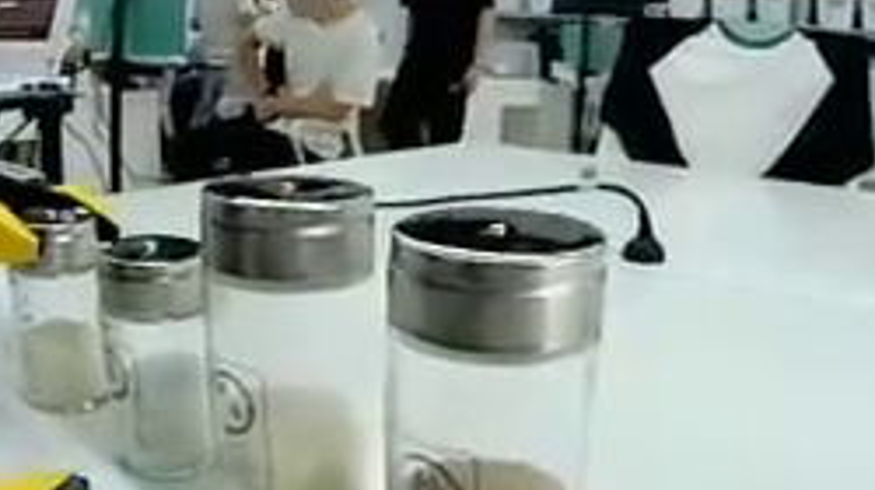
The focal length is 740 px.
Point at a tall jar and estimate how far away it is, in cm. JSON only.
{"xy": [491, 288], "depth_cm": 15.6}
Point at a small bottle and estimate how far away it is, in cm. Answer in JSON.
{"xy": [148, 278], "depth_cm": 23.6}
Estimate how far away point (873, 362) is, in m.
0.387
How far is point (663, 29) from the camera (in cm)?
128.1
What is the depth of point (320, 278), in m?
0.197
